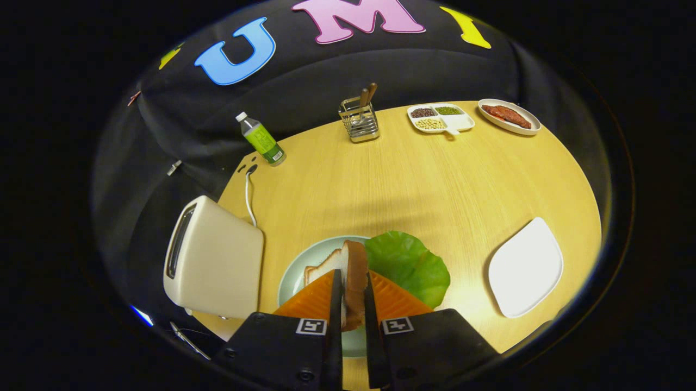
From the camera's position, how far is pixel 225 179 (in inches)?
30.75

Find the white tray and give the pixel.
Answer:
[524, 266]

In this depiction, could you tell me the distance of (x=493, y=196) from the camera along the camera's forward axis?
0.727ft

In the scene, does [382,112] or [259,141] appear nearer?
[259,141]

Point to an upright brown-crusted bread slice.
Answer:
[354,272]

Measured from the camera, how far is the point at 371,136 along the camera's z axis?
40.3 cm

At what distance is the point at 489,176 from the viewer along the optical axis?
244 mm

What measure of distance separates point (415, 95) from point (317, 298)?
0.689 m

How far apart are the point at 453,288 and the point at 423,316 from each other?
0.151 m

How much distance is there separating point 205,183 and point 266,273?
0.786 meters

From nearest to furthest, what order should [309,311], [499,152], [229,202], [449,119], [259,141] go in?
[309,311] → [499,152] → [449,119] → [259,141] → [229,202]

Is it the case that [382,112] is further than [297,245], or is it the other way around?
[382,112]

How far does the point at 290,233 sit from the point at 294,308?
0.243m

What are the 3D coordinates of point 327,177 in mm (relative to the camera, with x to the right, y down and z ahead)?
(-55, -63, 378)

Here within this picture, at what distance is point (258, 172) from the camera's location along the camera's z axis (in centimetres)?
53.1

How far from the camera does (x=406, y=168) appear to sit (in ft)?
1.049

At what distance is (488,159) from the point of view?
264 millimetres

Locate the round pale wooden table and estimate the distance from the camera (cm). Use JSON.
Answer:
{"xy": [412, 184], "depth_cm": 29.2}

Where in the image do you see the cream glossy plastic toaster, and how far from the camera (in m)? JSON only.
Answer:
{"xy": [214, 260], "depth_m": 0.183}

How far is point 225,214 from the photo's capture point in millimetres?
230

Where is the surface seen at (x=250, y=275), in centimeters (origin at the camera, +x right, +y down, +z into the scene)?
(-16.7, 13.8, 23.6)

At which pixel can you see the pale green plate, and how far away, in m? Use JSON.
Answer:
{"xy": [290, 279], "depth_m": 0.215}
